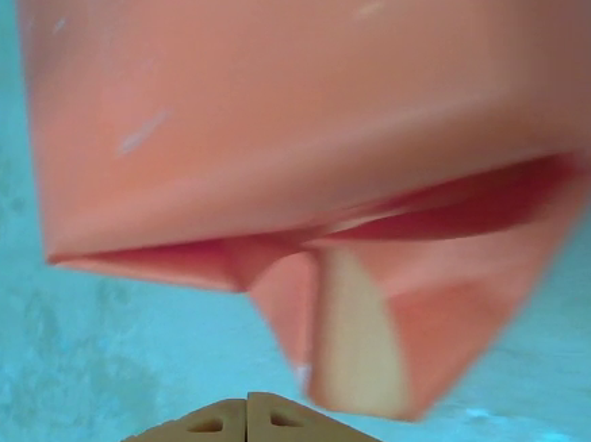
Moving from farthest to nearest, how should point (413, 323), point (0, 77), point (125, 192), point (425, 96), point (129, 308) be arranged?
1. point (0, 77)
2. point (129, 308)
3. point (413, 323)
4. point (125, 192)
5. point (425, 96)

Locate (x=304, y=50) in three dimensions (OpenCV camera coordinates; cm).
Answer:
(0.1, -2.8, 8.9)

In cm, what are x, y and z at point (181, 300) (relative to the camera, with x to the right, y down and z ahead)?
(-5.0, 3.5, 23.2)

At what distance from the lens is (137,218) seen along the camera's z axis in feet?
0.402

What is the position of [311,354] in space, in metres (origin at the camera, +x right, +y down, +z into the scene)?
(0.005, 0.045, 0.180)

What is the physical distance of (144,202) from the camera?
11.9cm

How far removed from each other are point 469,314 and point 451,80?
90 millimetres

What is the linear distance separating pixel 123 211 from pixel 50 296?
235mm

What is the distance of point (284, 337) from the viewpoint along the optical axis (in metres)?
0.190

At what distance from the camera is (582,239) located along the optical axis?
0.129 meters

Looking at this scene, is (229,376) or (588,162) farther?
(229,376)

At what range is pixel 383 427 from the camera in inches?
6.56

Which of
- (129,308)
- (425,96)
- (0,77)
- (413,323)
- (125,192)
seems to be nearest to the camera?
(425,96)

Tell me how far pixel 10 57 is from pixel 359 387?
324mm

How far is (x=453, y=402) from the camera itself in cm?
15.1

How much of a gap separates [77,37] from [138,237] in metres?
0.055

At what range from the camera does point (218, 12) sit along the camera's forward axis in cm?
10.1

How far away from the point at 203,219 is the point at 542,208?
0.262ft

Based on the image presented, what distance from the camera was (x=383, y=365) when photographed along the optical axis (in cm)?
16.3

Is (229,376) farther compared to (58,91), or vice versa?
(229,376)

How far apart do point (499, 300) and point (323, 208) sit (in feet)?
0.216

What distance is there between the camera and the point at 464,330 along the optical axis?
0.480 ft

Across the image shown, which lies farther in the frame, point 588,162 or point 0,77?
point 0,77
